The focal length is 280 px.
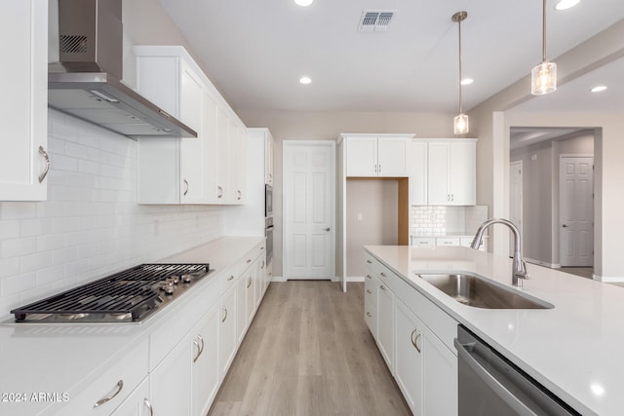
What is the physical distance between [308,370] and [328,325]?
843 mm

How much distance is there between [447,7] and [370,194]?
2.93 metres

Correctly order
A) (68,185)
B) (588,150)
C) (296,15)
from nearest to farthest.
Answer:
1. (68,185)
2. (296,15)
3. (588,150)

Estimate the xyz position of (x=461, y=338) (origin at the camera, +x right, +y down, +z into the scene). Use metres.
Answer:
(0.58, 0.50, 1.07)

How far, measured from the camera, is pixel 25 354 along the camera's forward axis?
32.0 inches

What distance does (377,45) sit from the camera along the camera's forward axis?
2.85 m

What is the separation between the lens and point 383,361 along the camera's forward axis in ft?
7.73

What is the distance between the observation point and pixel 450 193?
180 inches

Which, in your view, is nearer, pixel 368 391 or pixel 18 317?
pixel 18 317

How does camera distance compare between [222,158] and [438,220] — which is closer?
[222,158]

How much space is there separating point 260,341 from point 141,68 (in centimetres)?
245

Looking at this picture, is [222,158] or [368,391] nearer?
[368,391]

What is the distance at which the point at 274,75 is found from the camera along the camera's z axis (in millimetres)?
3514

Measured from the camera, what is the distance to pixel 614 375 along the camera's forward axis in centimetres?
68

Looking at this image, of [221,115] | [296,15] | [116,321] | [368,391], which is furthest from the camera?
[221,115]

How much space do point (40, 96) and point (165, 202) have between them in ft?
3.61

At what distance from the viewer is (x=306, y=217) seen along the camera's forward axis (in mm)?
4770

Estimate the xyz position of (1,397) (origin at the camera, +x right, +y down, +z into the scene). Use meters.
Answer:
(-0.69, 0.42, 0.63)

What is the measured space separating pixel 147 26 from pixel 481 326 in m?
2.79

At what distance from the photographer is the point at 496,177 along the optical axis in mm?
4156

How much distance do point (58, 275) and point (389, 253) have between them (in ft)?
7.25

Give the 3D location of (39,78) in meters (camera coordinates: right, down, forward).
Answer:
(-0.86, -0.41, 0.88)

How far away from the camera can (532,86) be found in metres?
1.84
